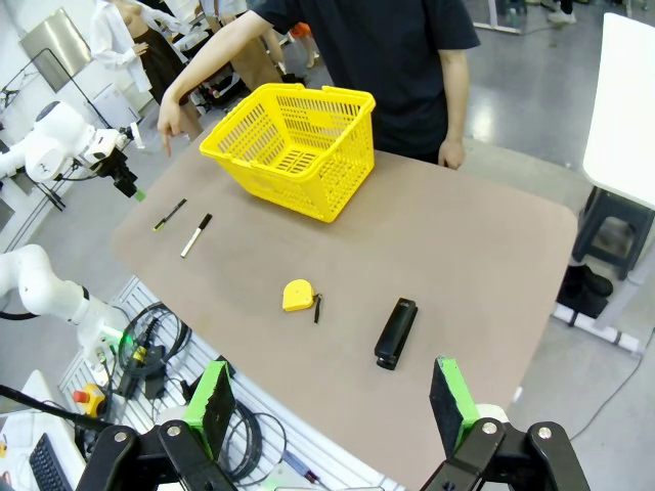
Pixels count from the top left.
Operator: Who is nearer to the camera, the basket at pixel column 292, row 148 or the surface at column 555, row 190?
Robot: The basket at pixel column 292, row 148, by the look of it.
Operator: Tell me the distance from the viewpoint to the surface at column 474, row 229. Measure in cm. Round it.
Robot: Somewhere near 68 centimetres.
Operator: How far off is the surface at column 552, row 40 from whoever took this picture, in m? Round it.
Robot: Around 2.43 metres.
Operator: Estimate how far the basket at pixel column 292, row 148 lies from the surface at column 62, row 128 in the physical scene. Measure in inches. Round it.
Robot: ~23 inches
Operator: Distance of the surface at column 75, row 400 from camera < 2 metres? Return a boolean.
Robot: True
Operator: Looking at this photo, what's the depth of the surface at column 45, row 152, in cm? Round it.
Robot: It's 58 centimetres away.
